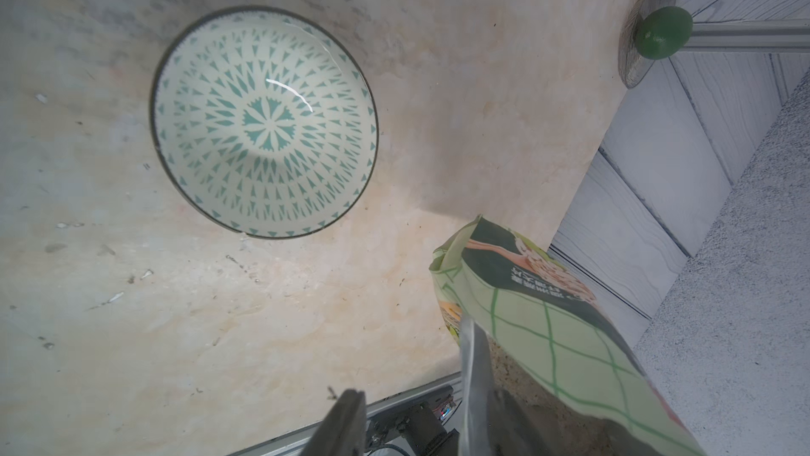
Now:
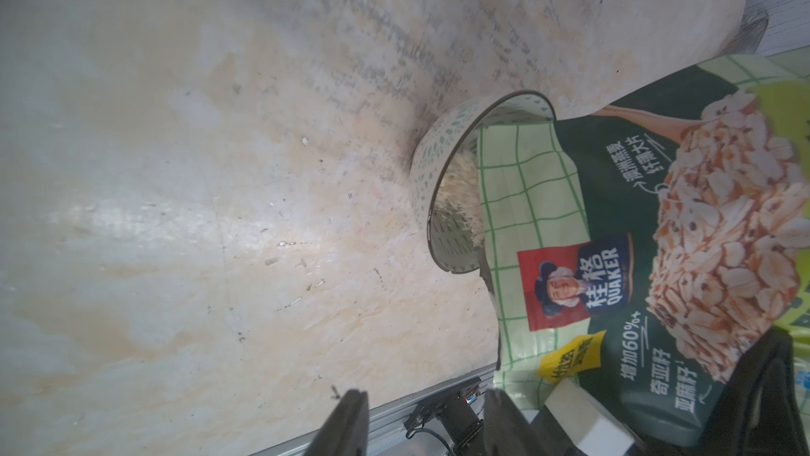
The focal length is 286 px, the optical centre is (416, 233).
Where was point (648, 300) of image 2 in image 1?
moved
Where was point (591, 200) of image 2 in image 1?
moved
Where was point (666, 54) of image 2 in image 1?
[557, 7]
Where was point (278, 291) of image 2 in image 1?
[83, 284]
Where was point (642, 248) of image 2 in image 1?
moved
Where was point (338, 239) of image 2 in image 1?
[152, 219]
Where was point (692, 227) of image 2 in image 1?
moved
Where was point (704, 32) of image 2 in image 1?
out of view
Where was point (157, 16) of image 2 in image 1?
out of view
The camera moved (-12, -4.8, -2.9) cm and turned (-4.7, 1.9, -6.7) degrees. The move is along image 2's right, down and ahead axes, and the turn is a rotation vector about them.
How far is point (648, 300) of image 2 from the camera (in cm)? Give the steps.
Match in image 1: it moved, so can't triangulate
Depth by eye ≈ 13.2 cm
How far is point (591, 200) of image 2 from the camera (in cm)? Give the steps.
Match in image 1: it moved, so can't triangulate
Depth by eye ≈ 13.1 cm
